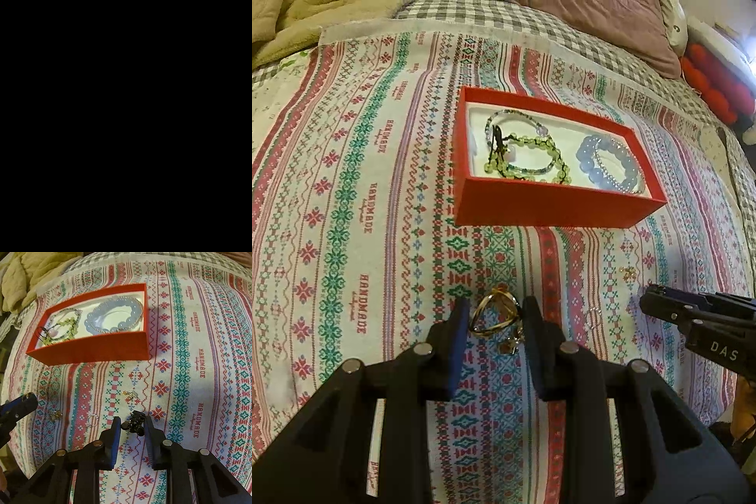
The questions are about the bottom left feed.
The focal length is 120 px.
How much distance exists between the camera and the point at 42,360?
17.0cm

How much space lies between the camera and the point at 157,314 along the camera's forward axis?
0.577ft

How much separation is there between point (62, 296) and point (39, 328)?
218 mm

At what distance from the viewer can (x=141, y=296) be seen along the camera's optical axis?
0.140 meters

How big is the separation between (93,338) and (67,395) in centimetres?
9.9

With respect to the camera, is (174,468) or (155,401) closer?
(174,468)

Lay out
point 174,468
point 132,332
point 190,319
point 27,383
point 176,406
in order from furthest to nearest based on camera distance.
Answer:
1. point 27,383
2. point 190,319
3. point 176,406
4. point 132,332
5. point 174,468

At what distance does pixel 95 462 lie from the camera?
0.059 metres

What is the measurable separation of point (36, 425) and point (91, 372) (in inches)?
5.73

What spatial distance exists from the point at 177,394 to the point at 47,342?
0.201m

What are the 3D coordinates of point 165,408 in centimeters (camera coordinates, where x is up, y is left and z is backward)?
(-3.4, -4.5, -13.3)

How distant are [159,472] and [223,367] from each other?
0.154 meters

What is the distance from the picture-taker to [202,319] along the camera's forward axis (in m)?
0.149

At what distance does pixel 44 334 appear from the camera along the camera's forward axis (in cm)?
16.9

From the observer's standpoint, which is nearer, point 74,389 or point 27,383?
point 74,389

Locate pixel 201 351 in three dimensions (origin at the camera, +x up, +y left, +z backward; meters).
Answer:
(0.037, -0.097, -0.138)

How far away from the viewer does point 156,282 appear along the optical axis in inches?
7.47

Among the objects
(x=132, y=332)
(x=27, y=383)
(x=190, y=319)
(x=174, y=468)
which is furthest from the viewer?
(x=27, y=383)

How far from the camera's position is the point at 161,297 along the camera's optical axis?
7.11 inches

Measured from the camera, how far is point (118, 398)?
0.493ft

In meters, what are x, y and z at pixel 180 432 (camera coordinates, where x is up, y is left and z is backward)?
(-0.062, -0.061, -0.120)

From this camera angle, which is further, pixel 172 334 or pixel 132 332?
pixel 172 334

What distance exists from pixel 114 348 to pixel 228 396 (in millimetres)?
148
